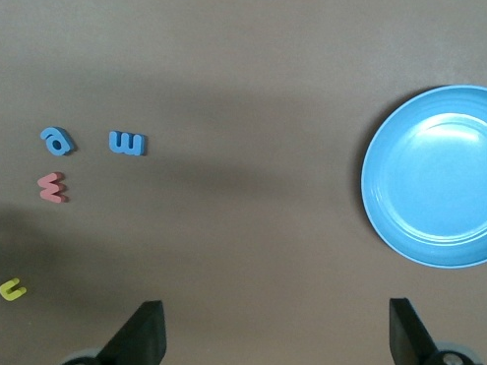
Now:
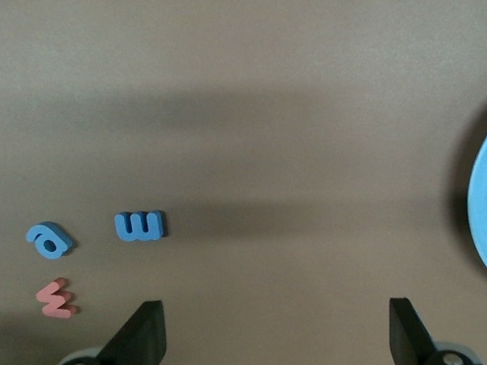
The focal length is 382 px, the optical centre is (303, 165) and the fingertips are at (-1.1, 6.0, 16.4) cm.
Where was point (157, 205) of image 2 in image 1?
[142, 130]
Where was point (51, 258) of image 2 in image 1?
[55, 154]
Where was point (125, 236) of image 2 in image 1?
[114, 148]
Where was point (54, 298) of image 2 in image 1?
[51, 186]
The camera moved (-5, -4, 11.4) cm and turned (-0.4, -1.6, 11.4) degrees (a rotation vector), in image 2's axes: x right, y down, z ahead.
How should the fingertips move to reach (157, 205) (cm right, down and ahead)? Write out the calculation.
In image 1: (142, 130)
Lens distortion: small
Without the rotation = (142, 130) rotated by (0.4, 1.6, -11.4) degrees = (150, 159)
Parallax in y = 159 − 205 = -46 px
Pixels from centre = 159 − 165 = -6 px
Depth = (focal length × move down − pixels from centre × move ahead) ÷ parallax = (382 × (-4) − (-6) × 11.4) ÷ (-46) = (-1528 − (-68.4)) ÷ (-46) = -1459.6 ÷ (-46) = 31.7 cm
Right of the camera = (x − centre x) × depth ÷ focal length = (157 − 303) × 31.7 ÷ 382 = -12.1 cm
Down from the camera = (y − centre y) × depth ÷ focal length = (205 − 165) × 31.7 ÷ 382 = 3.3 cm
Offset = (right, down, depth) − fingertips = (-12.1, 3.3, 31.7) − (-1.1, 6.0, 16.4) = (-11.0, -2.7, 15.3) cm
Would closing now pinch that exact spot? no
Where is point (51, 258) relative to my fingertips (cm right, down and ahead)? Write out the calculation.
In image 1: (55, 154)
Lens distortion: small
Without the rotation = (55, 154) rotated by (0.4, 1.6, -11.4) degrees = (72, 199)
Parallax in y = 199 − 258 = -59 px
Pixels from centre = 199 − 165 = 34 px
Depth = (focal length × move down − pixels from centre × move ahead) ÷ parallax = (382 × (-4) − 34 × 11.4) ÷ (-59) = (-1528 − 387.6) ÷ (-59) = -1915.6 ÷ (-59) = 32.5 cm
Right of the camera ≈ -21.7 cm
Down from the camera ≈ 8.0 cm
Offset = (right, down, depth) − fingertips = (-21.7, 8.0, 32.5) − (-1.1, 6.0, 16.4) = (-20.6, 2.0, 16.1) cm
Would closing now pinch that exact spot? no
